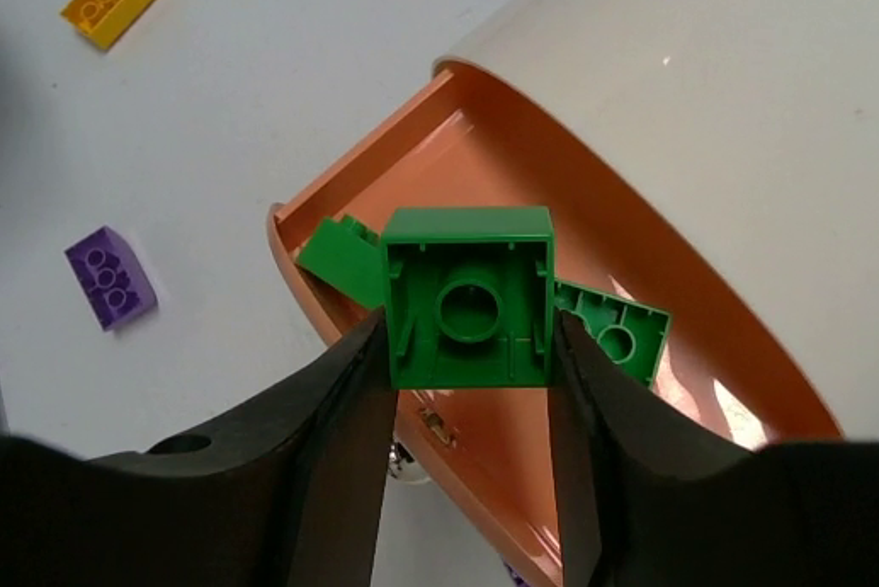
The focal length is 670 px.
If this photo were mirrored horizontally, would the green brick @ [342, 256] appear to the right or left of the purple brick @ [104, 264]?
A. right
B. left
B.

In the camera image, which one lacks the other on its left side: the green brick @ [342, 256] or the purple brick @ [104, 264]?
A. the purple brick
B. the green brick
A.

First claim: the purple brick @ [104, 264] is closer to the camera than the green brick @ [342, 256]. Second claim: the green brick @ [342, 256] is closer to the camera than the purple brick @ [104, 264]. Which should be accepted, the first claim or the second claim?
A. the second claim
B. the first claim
A.

